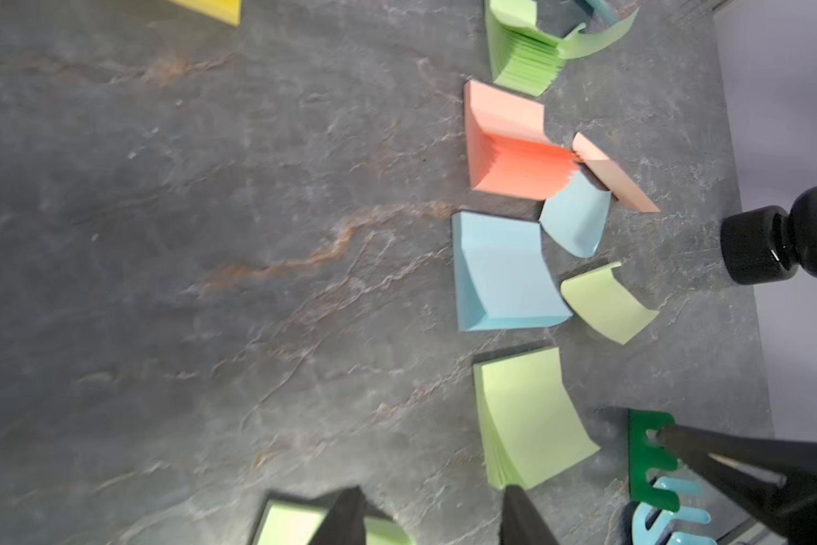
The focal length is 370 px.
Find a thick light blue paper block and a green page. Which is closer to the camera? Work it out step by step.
Thick light blue paper block: at (508, 296), depth ≈ 23.9 cm
Green page: at (599, 298), depth ≈ 31.7 cm
Compare the depths: 23.9 < 31.7
Answer: thick light blue paper block
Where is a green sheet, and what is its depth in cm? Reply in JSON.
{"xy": [537, 441], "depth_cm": 24.1}
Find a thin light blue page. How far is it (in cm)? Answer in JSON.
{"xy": [573, 216], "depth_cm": 32.1}
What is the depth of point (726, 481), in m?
0.177
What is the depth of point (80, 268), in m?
0.155
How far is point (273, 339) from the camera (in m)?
0.189
